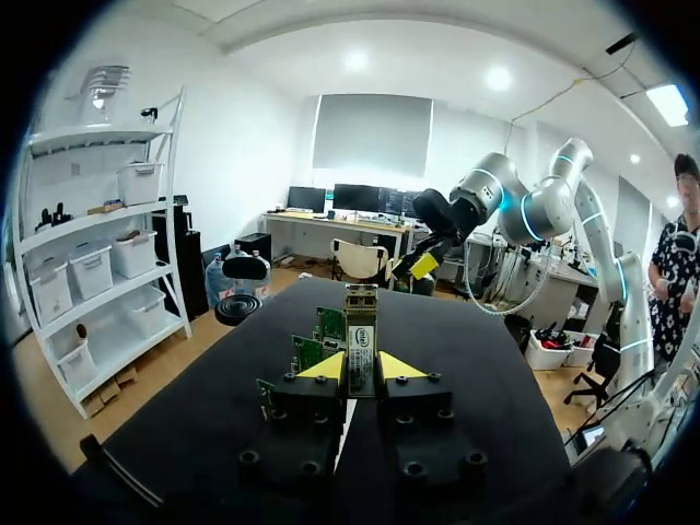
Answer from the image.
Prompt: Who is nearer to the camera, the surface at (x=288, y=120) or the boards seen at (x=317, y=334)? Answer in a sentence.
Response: Of the surface at (x=288, y=120) and the boards seen at (x=317, y=334), the one in front from the camera's view is the boards seen at (x=317, y=334).

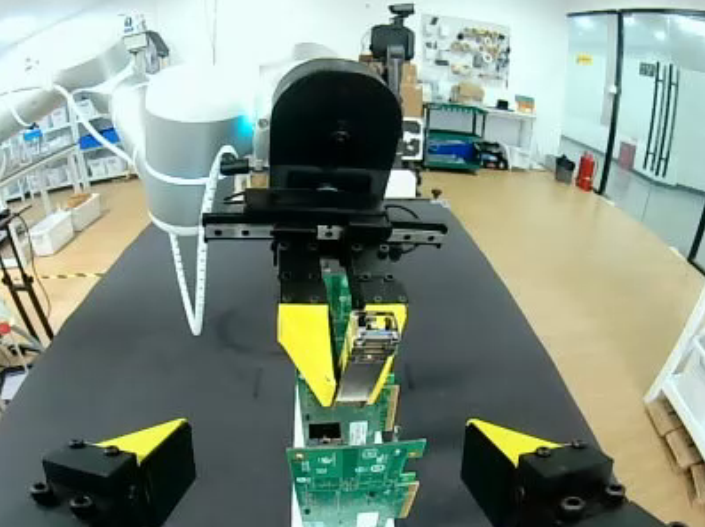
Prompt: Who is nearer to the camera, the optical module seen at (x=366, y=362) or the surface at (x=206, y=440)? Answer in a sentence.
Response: Of the optical module seen at (x=366, y=362) and the surface at (x=206, y=440), the one in front from the camera's view is the optical module seen at (x=366, y=362).

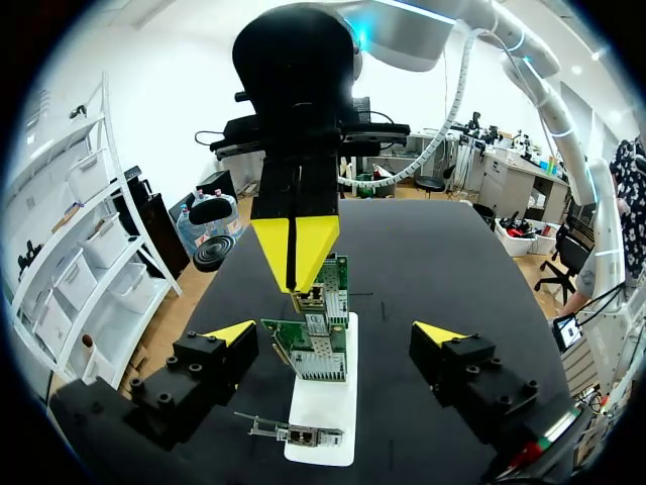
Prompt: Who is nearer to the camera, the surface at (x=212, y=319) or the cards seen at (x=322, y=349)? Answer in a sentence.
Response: Of the surface at (x=212, y=319) and the cards seen at (x=322, y=349), the one in front from the camera's view is the cards seen at (x=322, y=349).

